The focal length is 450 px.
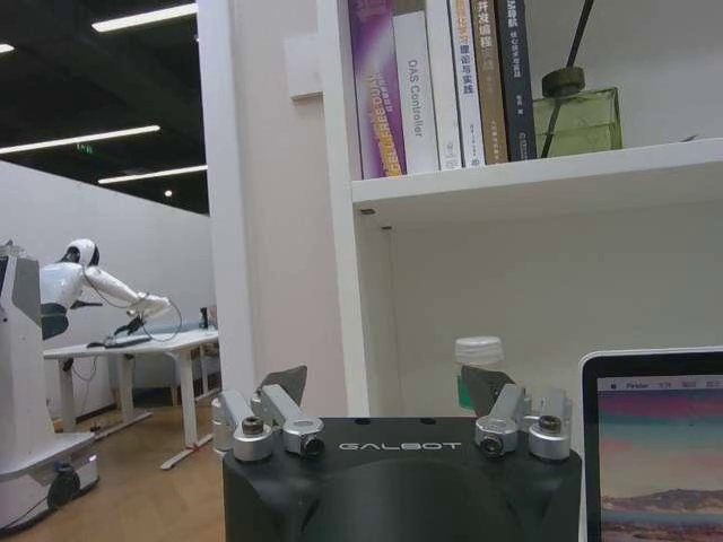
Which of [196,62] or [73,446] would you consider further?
[196,62]

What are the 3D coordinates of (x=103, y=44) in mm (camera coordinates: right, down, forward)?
(-2594, -2343, 4425)

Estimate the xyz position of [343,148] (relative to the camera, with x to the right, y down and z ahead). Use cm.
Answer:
(-1.5, -10.8, 37.2)

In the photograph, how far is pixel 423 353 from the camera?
1.954ft

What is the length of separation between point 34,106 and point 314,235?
23.895 feet

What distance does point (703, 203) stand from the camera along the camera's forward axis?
0.534m

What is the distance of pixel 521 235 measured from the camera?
0.572m

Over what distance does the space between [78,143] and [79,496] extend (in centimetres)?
608.6

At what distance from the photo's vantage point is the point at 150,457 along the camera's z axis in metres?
2.887

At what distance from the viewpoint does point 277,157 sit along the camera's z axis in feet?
2.132

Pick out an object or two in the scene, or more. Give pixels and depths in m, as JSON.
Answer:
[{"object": "white cap", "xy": [477, 353], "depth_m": 0.370}]

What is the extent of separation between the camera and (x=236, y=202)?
25.62 inches

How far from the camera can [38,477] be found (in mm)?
2138

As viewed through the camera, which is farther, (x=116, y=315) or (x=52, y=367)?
(x=116, y=315)

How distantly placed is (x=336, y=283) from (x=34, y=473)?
2331 millimetres

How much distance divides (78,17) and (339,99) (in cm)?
520.1

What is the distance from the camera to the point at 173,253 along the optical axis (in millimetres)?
5166

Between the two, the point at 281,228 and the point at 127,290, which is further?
the point at 127,290
